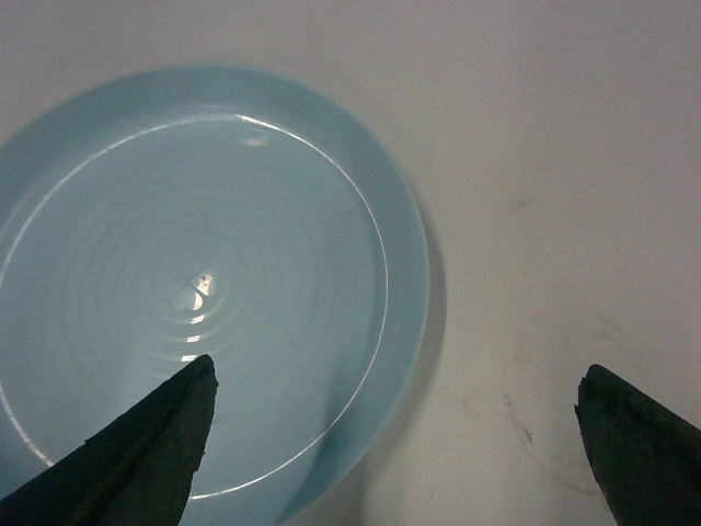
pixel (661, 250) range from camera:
176 mm
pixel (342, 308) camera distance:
166 mm
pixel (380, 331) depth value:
163 mm
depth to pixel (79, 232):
177 mm
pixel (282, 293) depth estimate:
168 mm
